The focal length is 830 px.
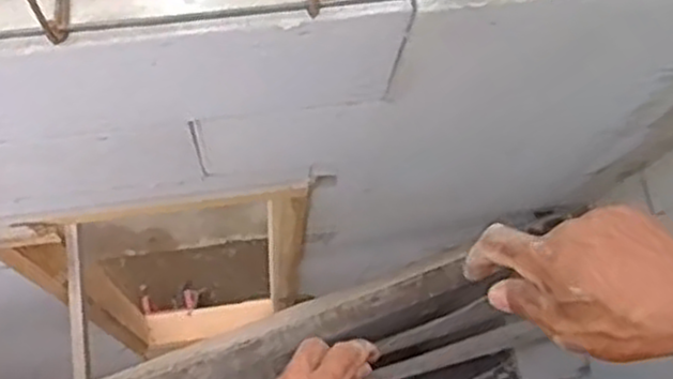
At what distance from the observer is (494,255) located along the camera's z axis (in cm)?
53.3

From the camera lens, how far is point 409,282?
4.799 feet

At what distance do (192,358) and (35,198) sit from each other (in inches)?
18.16

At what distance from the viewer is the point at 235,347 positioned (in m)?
1.416

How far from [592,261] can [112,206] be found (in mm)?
751

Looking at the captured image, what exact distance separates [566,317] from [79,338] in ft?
3.949

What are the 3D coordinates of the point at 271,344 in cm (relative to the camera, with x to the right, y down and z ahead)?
(-11.2, 26.5, 142.4)

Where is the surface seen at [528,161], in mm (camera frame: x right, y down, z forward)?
(284, -42, 1242)

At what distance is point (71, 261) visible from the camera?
154.4 centimetres

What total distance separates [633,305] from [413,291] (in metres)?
0.990

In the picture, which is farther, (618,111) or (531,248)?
(618,111)

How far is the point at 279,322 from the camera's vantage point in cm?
144.6

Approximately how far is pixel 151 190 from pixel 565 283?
0.700 metres

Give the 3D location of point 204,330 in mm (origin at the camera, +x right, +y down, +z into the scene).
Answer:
(-395, 422, 2483)

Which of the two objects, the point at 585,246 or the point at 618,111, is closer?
the point at 585,246

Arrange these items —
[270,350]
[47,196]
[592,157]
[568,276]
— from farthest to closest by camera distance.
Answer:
[270,350]
[592,157]
[47,196]
[568,276]

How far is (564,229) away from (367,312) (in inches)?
38.58

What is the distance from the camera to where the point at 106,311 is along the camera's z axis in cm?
193.5

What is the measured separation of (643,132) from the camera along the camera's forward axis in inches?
45.55

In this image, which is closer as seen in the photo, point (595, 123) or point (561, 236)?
point (561, 236)

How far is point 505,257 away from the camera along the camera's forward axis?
52.6 centimetres

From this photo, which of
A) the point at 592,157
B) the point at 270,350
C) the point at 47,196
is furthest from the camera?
the point at 270,350

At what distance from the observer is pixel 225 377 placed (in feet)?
4.663
